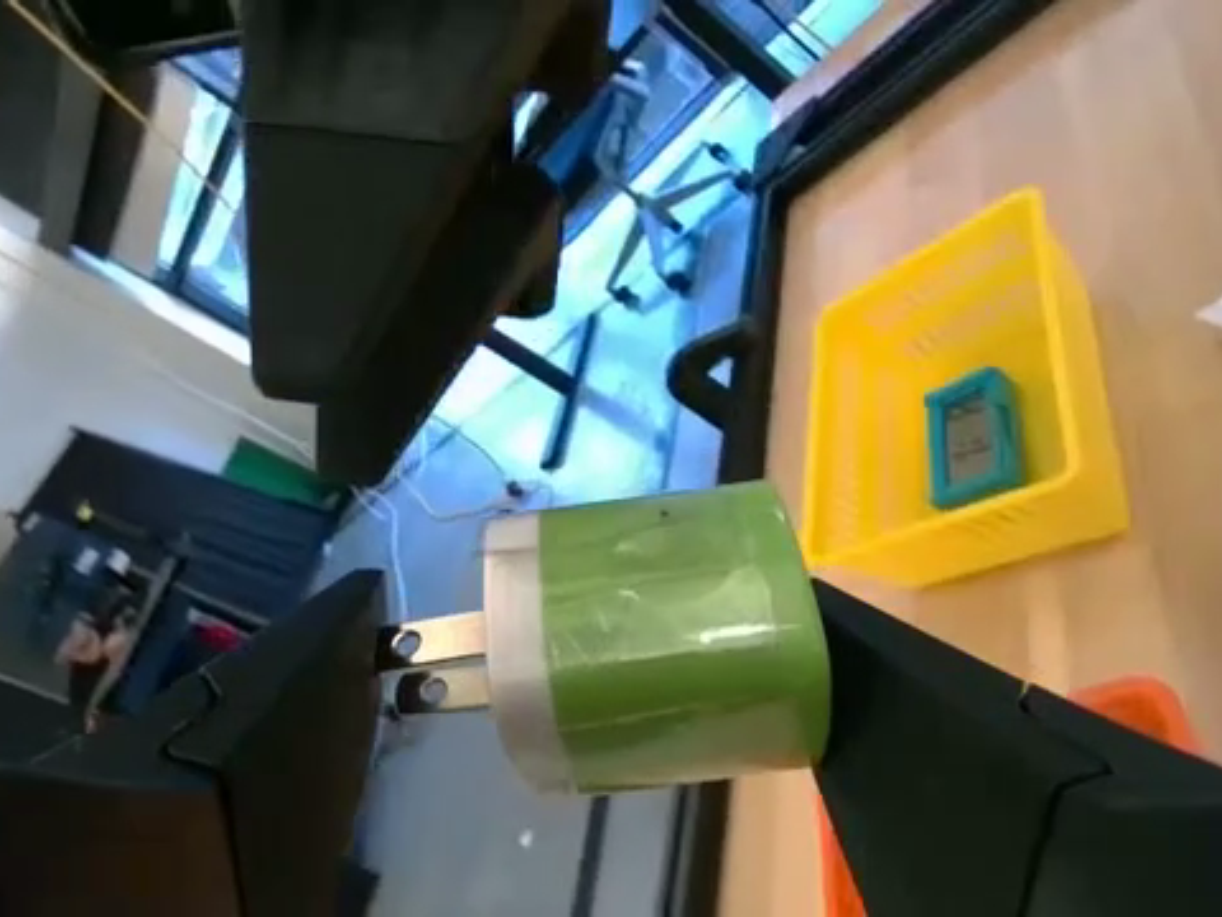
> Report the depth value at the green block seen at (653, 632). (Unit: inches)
3.3 inches.
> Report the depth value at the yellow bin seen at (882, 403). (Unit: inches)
16.2 inches.
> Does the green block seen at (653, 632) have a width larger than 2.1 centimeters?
Yes.
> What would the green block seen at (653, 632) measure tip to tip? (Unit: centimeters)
4.5 centimeters.
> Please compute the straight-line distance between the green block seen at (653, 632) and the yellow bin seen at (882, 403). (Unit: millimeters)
374 millimeters.
